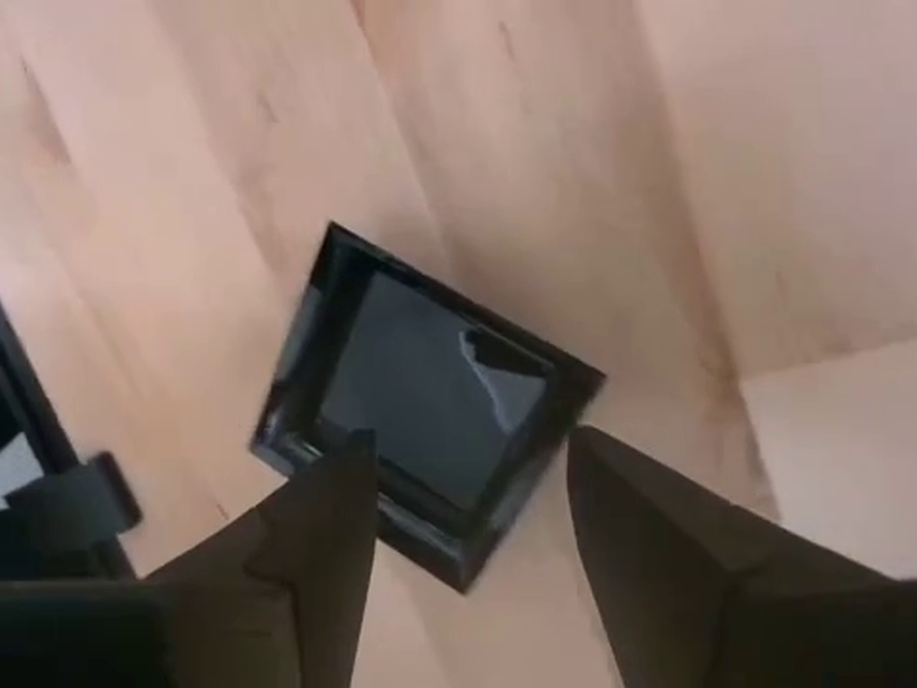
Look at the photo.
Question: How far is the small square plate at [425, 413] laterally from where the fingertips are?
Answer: About 1.0 centimetres left.

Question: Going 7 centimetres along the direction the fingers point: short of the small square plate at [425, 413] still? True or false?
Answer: false

